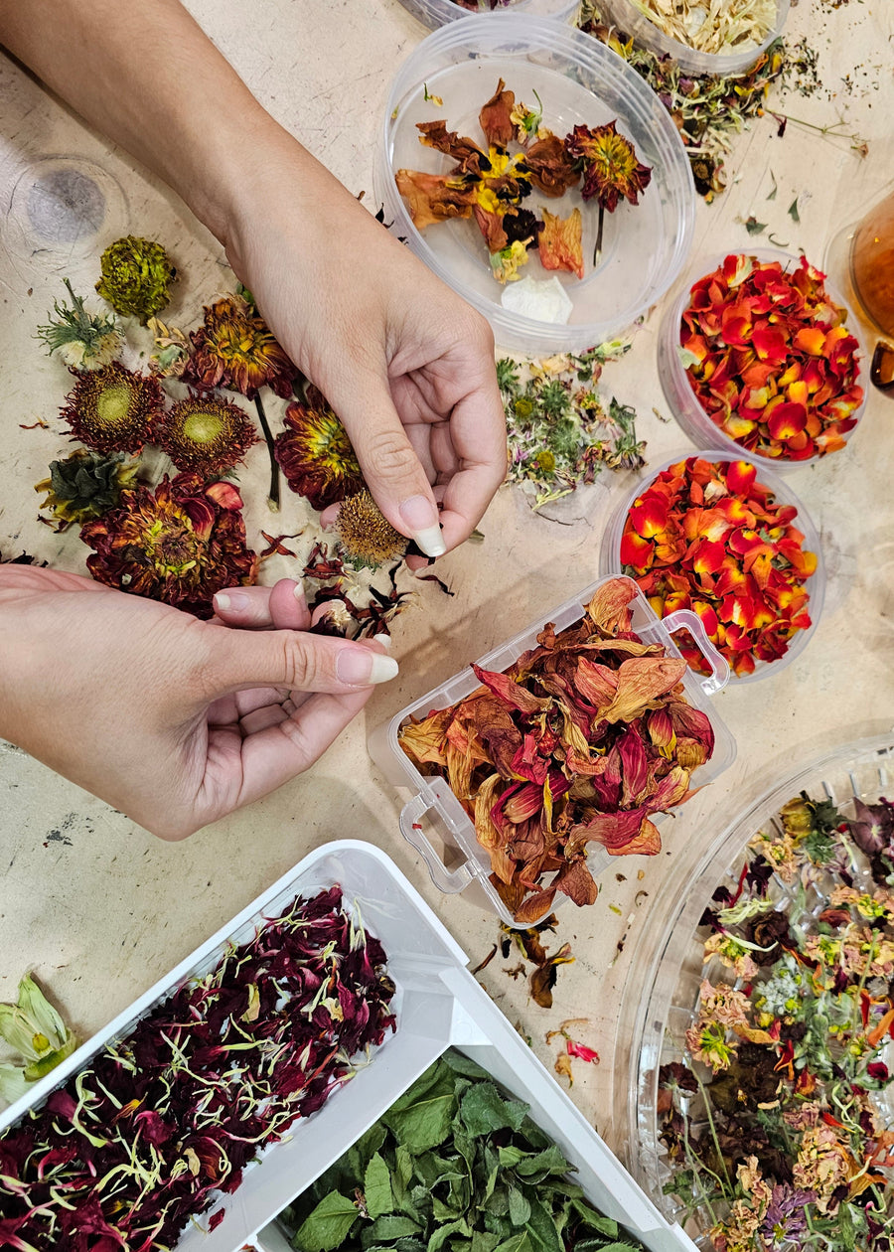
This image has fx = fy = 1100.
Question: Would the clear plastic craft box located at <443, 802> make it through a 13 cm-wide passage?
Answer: Yes.

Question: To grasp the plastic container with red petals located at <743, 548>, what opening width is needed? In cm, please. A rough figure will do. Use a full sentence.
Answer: The real-world width of the plastic container with red petals located at <743, 548> is close to 9 cm.

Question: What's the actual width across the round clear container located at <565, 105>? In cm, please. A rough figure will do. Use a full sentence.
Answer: The estimated width of the round clear container located at <565, 105> is 12 cm.

